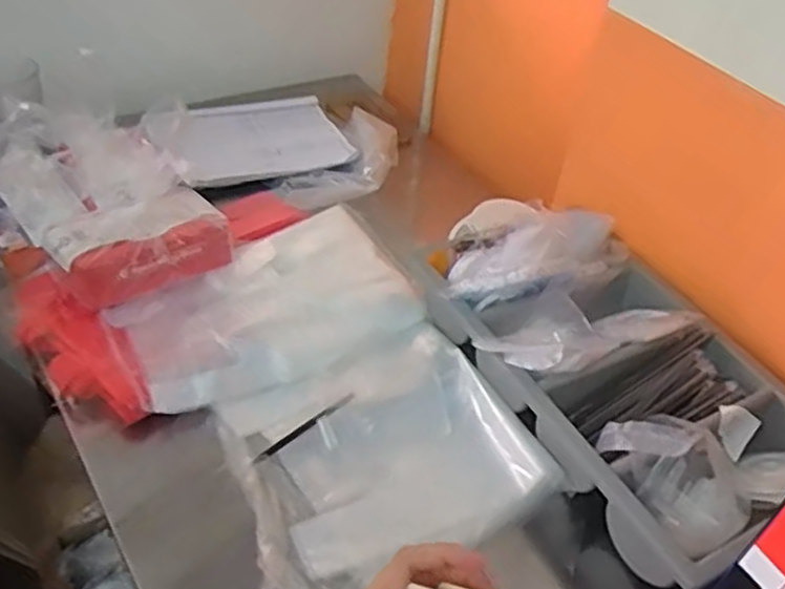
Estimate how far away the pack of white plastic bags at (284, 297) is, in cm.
92.9
